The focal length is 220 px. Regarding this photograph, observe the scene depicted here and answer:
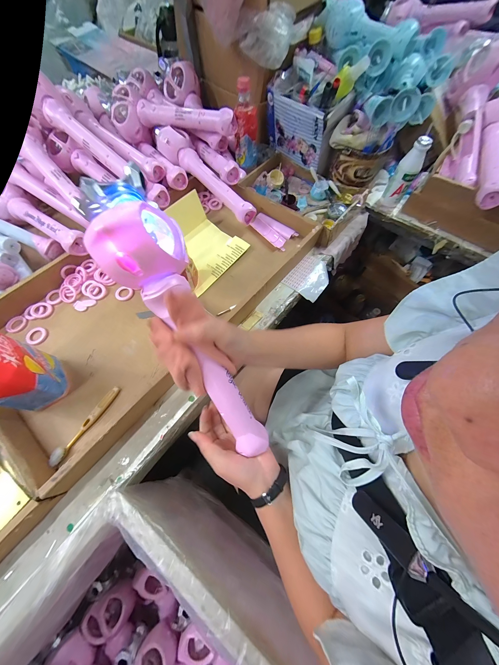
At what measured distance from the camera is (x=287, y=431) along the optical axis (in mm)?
370

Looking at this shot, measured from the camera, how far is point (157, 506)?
0.35m

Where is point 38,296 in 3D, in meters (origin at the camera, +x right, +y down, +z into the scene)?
(-0.459, -0.078, 0.488)

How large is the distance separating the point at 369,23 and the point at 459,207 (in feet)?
1.47

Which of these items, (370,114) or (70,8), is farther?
(70,8)

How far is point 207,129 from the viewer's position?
1.796 feet

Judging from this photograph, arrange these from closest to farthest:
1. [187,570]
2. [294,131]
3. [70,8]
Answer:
[187,570] → [294,131] → [70,8]

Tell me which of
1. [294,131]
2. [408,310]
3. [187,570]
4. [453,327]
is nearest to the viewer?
[453,327]

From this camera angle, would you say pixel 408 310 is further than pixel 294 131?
No

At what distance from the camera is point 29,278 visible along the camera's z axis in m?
0.47

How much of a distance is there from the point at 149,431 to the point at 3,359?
22.3 centimetres

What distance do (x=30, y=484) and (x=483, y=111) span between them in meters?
1.17

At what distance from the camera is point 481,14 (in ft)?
2.76

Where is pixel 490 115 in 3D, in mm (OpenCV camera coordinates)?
(586, -526, 544)

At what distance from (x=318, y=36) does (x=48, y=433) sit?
1.03 m

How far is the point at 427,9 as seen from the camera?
0.84 meters

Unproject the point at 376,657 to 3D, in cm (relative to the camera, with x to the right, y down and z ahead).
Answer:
(7.9, 20.1, 13.9)

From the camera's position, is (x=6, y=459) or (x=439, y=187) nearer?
(x=6, y=459)

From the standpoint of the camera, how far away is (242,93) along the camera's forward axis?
503 mm

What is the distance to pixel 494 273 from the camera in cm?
18.3

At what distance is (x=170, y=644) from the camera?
42.9 cm

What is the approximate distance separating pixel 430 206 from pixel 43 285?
3.025 ft

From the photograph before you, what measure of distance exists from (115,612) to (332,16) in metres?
1.40
